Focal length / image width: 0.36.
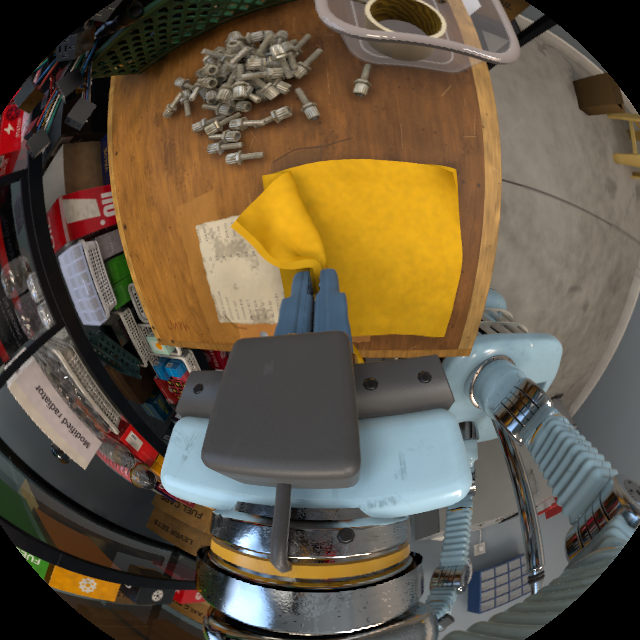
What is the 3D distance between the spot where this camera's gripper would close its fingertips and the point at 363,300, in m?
0.07

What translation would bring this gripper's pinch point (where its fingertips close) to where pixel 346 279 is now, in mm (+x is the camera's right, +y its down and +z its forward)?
(26, -15, 52)

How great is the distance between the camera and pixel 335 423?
3.8 cm

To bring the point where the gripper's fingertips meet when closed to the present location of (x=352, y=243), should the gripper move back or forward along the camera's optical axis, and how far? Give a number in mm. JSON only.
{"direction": "forward", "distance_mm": 35}

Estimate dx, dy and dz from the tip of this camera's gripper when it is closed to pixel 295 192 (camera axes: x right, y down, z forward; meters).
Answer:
(-0.015, -0.065, -0.016)

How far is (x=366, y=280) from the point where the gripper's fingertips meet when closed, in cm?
6.9

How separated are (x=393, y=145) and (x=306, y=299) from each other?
151 millimetres

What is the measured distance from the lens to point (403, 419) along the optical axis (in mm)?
57

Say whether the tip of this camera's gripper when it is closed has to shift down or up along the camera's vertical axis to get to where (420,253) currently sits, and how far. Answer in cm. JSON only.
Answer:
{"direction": "up", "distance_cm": 3.6}

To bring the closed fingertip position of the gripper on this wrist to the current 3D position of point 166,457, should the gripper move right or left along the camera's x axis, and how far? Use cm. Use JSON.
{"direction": "left", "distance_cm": 4.8}

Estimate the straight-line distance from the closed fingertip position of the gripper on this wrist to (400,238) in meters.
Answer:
0.09

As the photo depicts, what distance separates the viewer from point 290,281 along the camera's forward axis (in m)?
0.19

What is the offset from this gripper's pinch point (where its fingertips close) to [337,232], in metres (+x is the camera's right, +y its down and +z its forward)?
(0.017, -0.053, 0.032)

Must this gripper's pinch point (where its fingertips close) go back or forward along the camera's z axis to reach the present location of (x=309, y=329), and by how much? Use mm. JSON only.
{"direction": "back", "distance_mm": 49}

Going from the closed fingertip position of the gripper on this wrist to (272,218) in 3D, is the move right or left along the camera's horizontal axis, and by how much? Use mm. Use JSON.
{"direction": "left", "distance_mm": 30}

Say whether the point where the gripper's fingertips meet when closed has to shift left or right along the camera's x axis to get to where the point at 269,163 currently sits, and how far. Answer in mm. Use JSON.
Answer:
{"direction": "left", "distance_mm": 43}

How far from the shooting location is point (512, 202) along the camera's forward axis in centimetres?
64.3

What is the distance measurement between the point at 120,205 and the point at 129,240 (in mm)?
53

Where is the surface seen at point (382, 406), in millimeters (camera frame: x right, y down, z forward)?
(18, 25, 61)

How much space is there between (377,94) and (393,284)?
0.18 m
